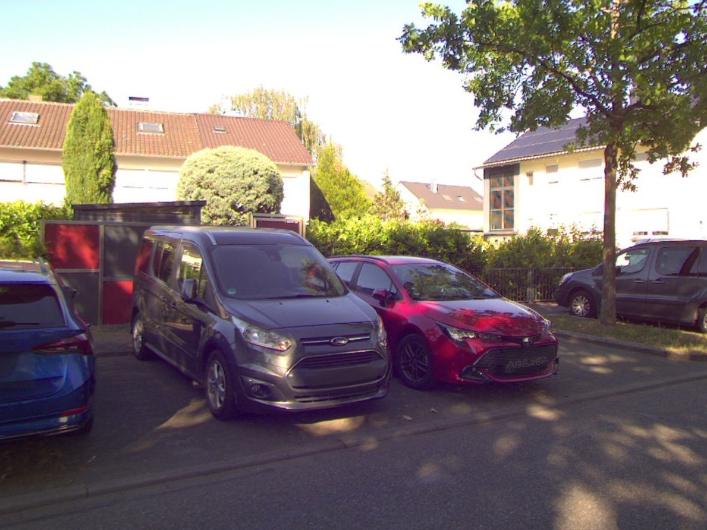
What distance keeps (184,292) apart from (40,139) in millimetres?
21716

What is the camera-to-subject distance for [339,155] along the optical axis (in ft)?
123

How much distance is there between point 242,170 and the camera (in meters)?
18.4

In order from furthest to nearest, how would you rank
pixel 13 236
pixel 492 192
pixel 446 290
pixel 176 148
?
pixel 492 192
pixel 176 148
pixel 13 236
pixel 446 290

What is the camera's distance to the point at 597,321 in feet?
36.3

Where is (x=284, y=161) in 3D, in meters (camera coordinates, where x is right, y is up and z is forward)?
(-3.39, 4.88, 28.24)

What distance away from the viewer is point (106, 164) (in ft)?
58.4

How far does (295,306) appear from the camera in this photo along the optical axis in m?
5.51

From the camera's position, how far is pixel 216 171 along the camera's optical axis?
18.2 meters

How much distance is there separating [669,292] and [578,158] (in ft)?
68.7

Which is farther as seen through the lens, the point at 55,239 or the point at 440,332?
the point at 55,239

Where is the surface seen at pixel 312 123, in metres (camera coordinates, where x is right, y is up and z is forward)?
(-2.73, 8.93, 37.79)

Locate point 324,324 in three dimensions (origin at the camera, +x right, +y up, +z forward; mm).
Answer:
(-269, -518, 5410)

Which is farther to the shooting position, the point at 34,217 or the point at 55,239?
the point at 34,217

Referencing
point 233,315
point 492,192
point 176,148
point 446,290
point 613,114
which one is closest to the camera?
point 233,315

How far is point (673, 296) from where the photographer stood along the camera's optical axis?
11587 mm

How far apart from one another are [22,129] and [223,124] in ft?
30.8

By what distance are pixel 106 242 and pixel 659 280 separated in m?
10.5

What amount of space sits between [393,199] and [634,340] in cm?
2143

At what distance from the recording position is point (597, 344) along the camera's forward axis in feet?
31.7

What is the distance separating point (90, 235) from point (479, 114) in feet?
27.4

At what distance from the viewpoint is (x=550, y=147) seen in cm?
3162
